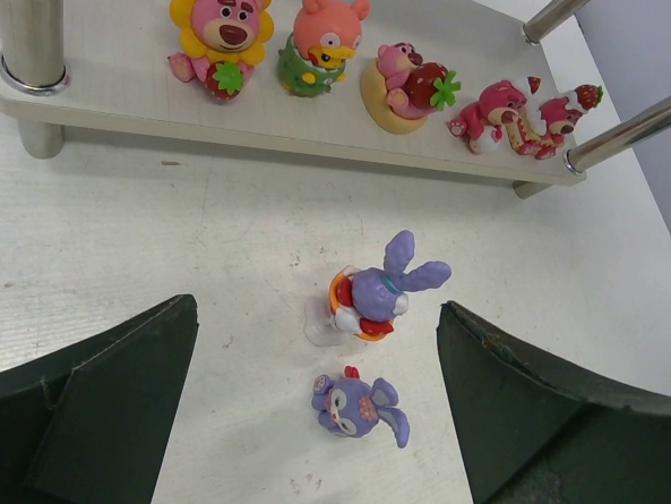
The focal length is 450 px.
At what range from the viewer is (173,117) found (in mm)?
247

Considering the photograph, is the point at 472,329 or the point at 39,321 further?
the point at 39,321

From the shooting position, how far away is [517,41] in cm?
47.9

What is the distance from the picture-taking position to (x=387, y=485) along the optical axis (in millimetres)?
309

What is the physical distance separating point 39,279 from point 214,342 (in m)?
0.105

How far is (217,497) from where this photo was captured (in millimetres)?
254

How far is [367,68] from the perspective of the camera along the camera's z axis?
331 millimetres

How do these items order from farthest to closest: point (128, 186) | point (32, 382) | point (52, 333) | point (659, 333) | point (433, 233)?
point (659, 333) > point (433, 233) > point (128, 186) > point (52, 333) > point (32, 382)

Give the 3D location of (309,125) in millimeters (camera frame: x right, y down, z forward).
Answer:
(-17, -84, 295)

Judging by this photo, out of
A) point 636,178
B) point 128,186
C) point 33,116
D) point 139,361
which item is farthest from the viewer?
point 636,178

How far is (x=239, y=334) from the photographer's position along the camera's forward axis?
0.956 feet

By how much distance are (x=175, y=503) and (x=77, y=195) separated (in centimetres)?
19.0

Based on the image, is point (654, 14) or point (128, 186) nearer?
point (128, 186)

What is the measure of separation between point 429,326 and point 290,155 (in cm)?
18.2

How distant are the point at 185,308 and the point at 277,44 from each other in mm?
228

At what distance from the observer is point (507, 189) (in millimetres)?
494

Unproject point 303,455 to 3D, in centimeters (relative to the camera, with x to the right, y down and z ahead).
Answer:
(-2.1, 13.3, 28.7)

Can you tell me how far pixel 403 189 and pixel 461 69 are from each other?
0.396 ft

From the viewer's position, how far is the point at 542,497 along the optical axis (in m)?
0.075

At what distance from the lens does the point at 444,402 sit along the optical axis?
35.7cm

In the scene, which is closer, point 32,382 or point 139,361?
point 32,382

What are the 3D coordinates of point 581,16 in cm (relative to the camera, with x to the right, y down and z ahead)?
(44.4, -42.6, 80.6)

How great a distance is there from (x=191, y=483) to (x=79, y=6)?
0.272 m
